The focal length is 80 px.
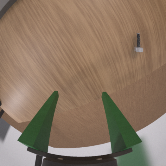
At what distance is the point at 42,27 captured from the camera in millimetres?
97

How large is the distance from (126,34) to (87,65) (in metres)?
0.10

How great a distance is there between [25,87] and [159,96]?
97.80 inches

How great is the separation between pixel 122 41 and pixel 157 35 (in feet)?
0.36

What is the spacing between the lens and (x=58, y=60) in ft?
0.44

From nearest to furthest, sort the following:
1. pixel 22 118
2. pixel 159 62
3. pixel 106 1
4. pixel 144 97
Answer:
pixel 106 1 < pixel 159 62 < pixel 22 118 < pixel 144 97

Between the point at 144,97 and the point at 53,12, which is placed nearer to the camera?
the point at 53,12

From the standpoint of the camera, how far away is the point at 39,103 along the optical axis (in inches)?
7.68

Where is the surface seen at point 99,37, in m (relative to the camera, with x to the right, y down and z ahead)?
(0.028, -0.076, 0.113)

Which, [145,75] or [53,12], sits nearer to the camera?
[53,12]

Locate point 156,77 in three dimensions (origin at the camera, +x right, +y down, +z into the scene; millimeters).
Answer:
(1380, -94, 994)

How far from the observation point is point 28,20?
84 mm

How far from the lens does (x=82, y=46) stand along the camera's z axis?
0.397 ft

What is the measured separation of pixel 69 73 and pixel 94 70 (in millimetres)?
48

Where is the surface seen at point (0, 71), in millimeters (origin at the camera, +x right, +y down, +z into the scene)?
(-239, -32, 132)

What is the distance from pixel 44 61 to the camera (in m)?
0.13

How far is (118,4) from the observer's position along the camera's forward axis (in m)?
0.08

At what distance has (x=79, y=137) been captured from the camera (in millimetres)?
2196

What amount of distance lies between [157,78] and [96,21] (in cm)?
168.2

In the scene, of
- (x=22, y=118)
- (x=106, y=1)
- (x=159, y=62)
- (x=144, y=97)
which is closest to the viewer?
(x=106, y=1)

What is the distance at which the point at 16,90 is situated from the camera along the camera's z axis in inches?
6.61

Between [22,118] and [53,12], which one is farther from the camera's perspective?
[22,118]

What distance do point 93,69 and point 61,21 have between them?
0.11 meters
